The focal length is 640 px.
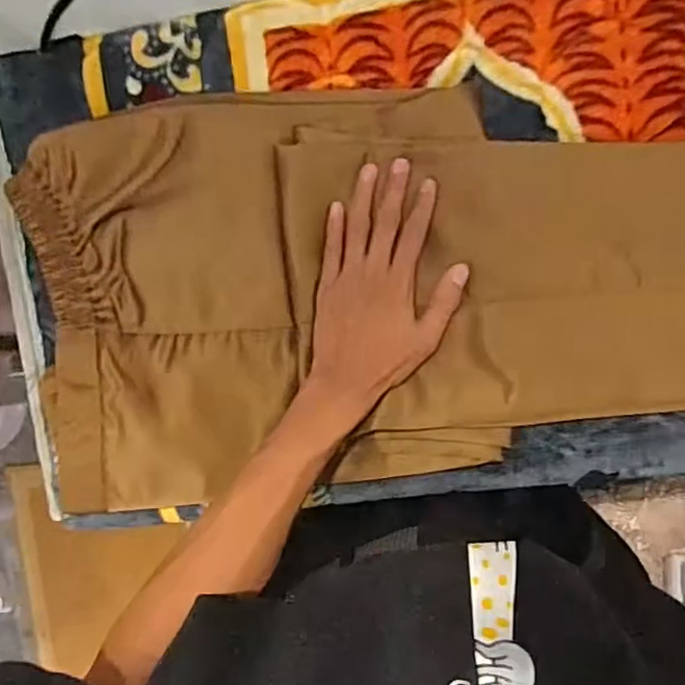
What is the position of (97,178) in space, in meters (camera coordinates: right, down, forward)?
(-0.193, -0.126, 0.526)

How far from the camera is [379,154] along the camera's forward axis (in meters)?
0.510

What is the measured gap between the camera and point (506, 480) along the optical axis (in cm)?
49.7

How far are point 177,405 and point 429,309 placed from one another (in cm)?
21.6

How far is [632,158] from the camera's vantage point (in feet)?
1.570

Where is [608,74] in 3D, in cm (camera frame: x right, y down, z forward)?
(19.5, -19.1, 49.5)

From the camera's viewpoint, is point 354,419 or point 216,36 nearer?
point 354,419

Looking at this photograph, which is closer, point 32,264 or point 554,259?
point 554,259

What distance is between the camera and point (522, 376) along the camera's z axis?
0.482m

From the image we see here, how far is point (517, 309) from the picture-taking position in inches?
19.13

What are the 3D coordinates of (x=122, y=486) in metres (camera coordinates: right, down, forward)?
(-0.185, 0.123, 0.523)

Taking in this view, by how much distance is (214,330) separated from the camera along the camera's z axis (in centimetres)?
52.2

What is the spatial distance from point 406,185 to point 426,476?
0.227m

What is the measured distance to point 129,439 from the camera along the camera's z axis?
0.528 m

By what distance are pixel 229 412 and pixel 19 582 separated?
1413 mm

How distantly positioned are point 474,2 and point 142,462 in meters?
0.437

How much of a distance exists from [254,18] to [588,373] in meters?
0.378

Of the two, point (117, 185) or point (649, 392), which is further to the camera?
point (117, 185)

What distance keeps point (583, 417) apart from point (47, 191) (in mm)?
453

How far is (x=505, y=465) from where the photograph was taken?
49.4 cm

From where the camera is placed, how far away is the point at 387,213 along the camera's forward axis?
0.502m
